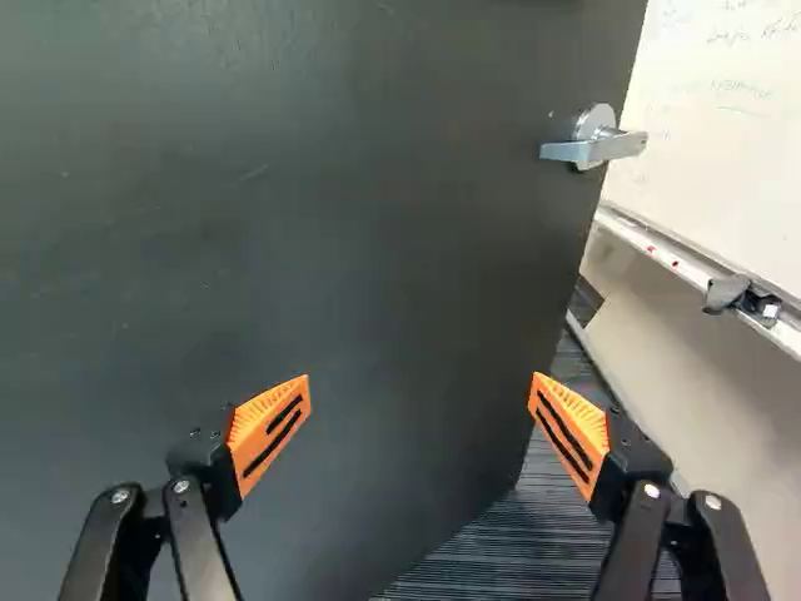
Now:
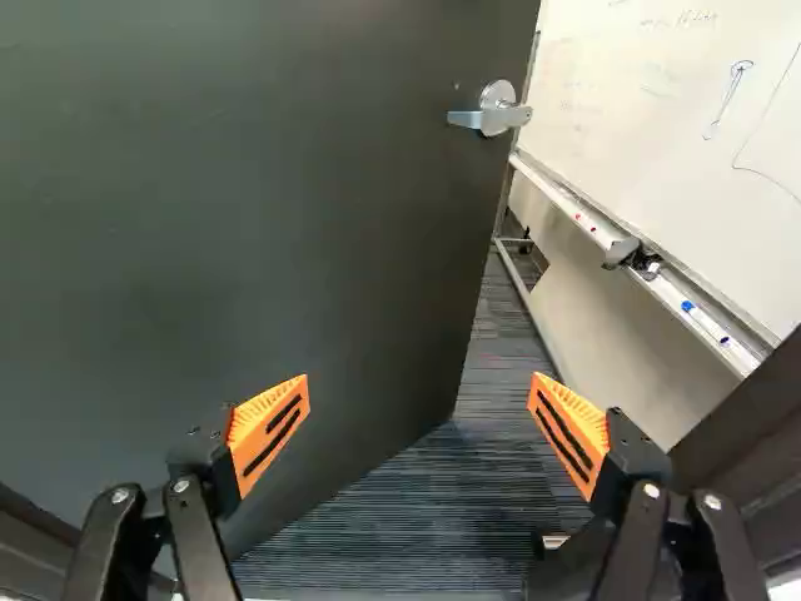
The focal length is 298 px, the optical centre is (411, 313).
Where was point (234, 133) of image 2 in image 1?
[294, 188]
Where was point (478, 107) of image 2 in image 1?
[574, 137]
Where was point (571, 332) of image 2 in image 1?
[645, 378]
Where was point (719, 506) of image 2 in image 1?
on the gripper
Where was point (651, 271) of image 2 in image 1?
[768, 315]
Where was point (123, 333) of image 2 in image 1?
[147, 445]
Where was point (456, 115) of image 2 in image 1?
[552, 148]
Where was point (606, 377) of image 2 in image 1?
[702, 437]
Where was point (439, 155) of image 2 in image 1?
[525, 196]
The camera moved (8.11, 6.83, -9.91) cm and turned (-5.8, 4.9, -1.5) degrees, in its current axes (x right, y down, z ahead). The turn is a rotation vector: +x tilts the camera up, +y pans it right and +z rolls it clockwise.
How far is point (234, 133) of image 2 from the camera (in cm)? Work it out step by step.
In image 1: (294, 188)
Lens distortion: small
Without the rotation = (294, 188) rotated by (5.8, -4.9, 1.5) degrees = (261, 141)
Shift in x = 261 - 234 = 27 px
Pixels from centre = 261 - 411 = -150 px
Depth = (focal length * move right - pixels from centre * move ahead) / shift = (298 * 8.11 - (-150) * (-9.91)) / 27 = (2416.78 - 1486.5) / 27 = 930.28 / 27 = 34.5 cm
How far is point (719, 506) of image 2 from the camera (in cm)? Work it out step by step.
In image 1: it moves with the camera, so can't triangulate
Estimated depth ~ 9.5 cm
